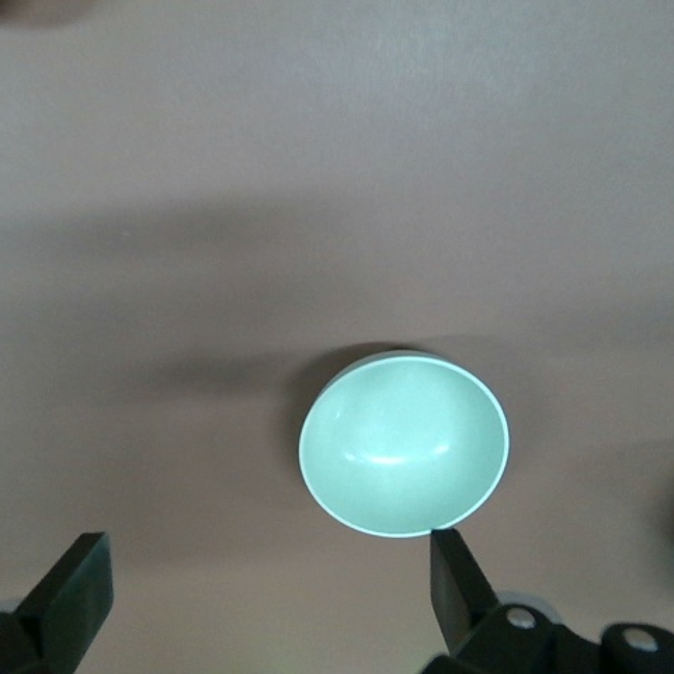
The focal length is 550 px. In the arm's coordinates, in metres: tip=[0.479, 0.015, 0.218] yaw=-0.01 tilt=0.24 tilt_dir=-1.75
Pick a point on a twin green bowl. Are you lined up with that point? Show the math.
Twin green bowl: at (403, 445)
Where the gripper would land: (301, 317)
Error right in the image: about 0.073 m
Error up in the image: about -0.095 m
Image right, in the arm's axes = (cos(yaw), sin(yaw)) = (cos(-0.01), sin(-0.01)) = (1.000, -0.010)
Image up, in the arm's axes = (-sin(yaw), cos(yaw)) = (0.010, 1.000)
Move = error right * image right + error up * image up = 0.073 * (1.000, -0.010) + (-0.095) * (0.010, 1.000) = (0.072, -0.096) m
Goal = tip + move = (0.479, 0.015) + (0.072, -0.096) = (0.551, -0.081) m
Length of the move = sqrt(0.072^2 + (-0.096)^2) = 0.120 m
Lined up (within 0.02 m)? 0.120 >= 0.02, so no
